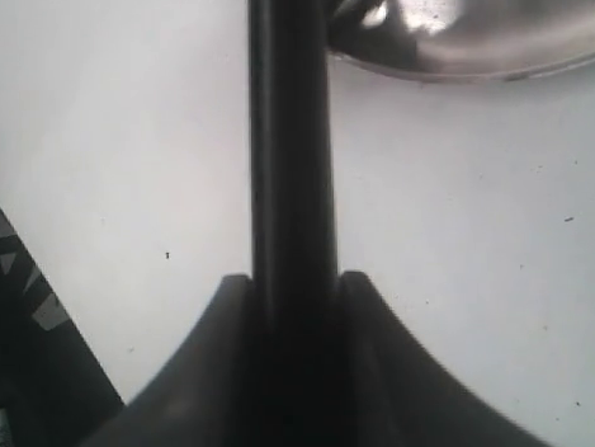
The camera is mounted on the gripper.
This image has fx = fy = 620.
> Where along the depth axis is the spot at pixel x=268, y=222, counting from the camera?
0.108 metres
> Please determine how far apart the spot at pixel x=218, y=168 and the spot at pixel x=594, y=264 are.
0.171 metres
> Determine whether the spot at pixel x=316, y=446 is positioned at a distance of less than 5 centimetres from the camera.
No
